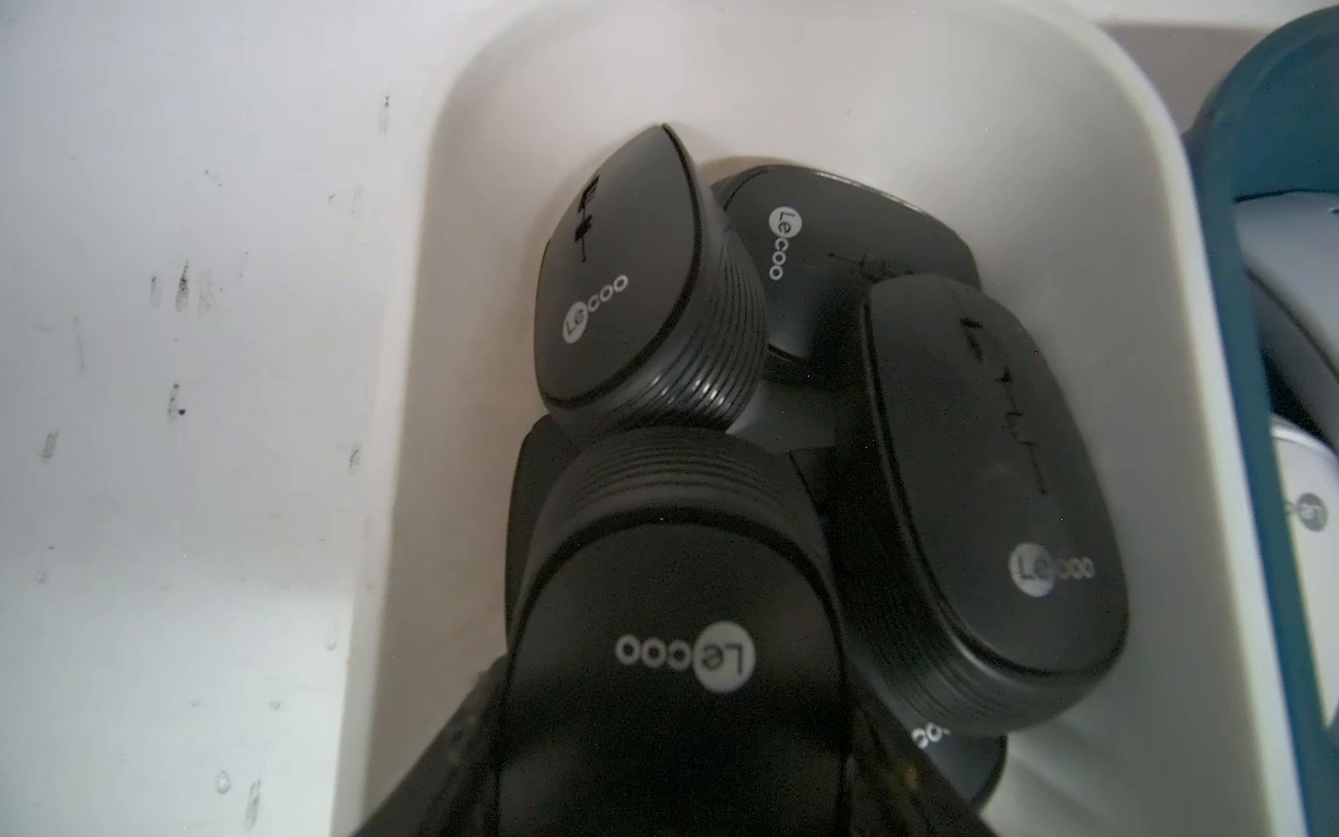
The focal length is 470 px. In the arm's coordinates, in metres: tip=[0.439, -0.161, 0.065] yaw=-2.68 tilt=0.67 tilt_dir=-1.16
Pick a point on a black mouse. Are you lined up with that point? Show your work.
Black mouse: at (675, 579)
Spot straight below the gripper: (666, 675)
Error right in the image ≈ 0.000 m
Error up in the image ≈ 0.021 m
Image right, in the arm's axes = (cos(yaw), sin(yaw)) = (cos(-2.68), sin(-2.68)) = (-0.895, -0.445)
Image up, in the arm's axes = (-sin(yaw), cos(yaw)) = (0.445, -0.895)
Move = error right * image right + error up * image up = 0.000 * (-0.895, -0.445) + 0.021 * (0.445, -0.895) = (0.009, -0.019) m
Target = tip + move = (0.439, -0.161) + (0.009, -0.019) = (0.448, -0.180) m
Length of the move = sqrt(0.009^2 + (-0.019)^2) = 0.021 m
Lined up (within 0.02 m)? 0.021 >= 0.02, so no
